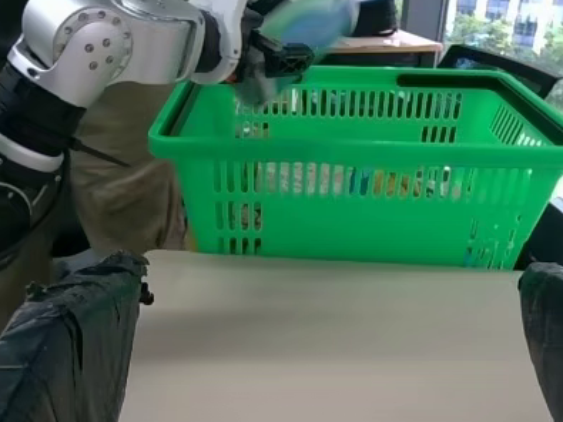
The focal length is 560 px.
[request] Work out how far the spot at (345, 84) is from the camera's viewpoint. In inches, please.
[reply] ~29.2 inches
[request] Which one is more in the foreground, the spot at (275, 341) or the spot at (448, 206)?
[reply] the spot at (275, 341)
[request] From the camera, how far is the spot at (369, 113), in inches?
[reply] ~29.6 inches
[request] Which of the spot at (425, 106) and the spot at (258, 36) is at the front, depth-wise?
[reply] the spot at (258, 36)
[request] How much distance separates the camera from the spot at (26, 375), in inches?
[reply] ~2.4 inches
